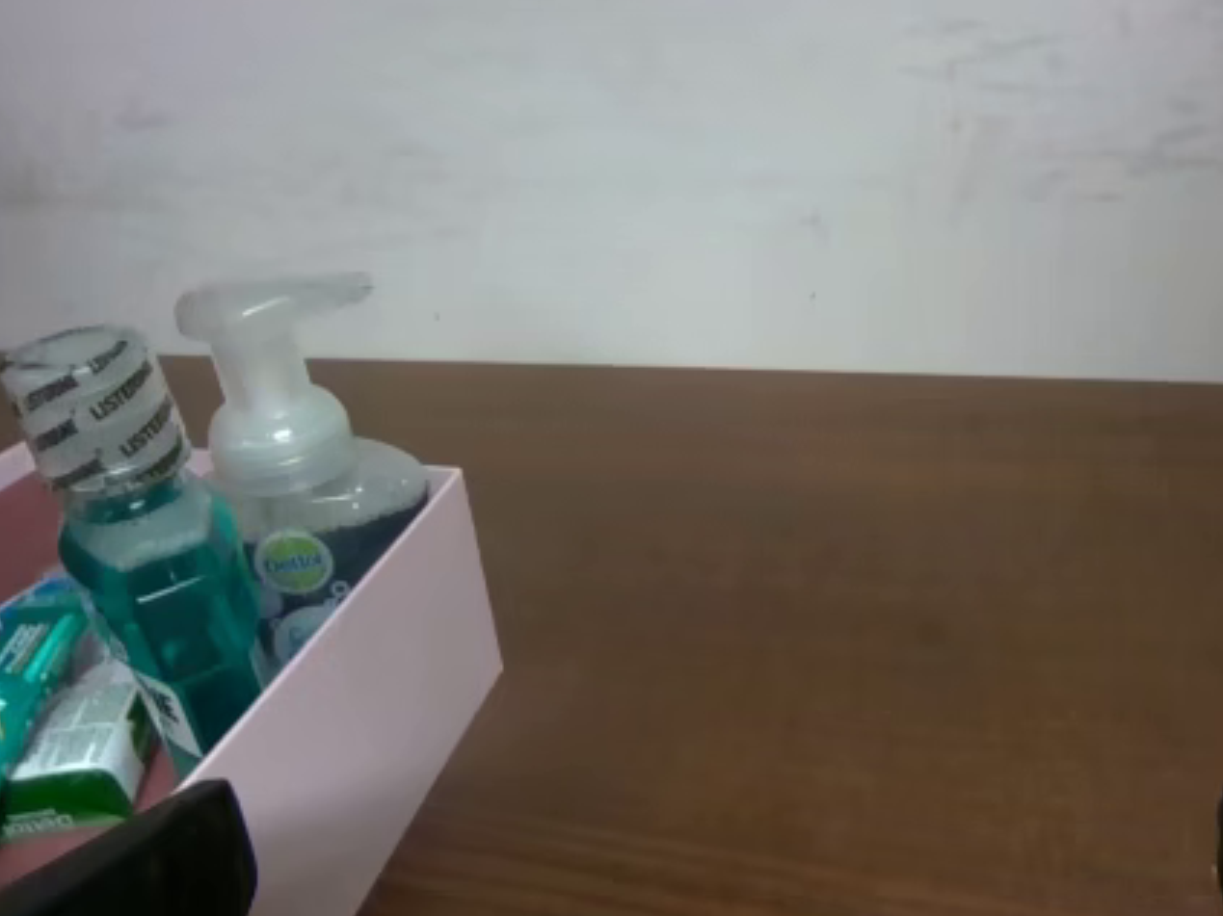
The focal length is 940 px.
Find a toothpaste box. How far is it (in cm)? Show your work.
Location: (73, 781)
Endpoints: (32, 737), (135, 796)
Apparent size = √((135 − 32)² + (796 − 737)²) = 119 px
Actual size ≈ 3.9 cm
Depth = focal length × actual size / apparent size = 940 × 3.9 / 119 = 30.8 cm
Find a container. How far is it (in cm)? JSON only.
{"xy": [331, 761], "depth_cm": 26.4}
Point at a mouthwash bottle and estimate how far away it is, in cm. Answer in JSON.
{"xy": [148, 547], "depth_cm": 21.6}
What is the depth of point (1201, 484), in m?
0.475
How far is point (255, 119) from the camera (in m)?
0.618
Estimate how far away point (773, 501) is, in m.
0.481
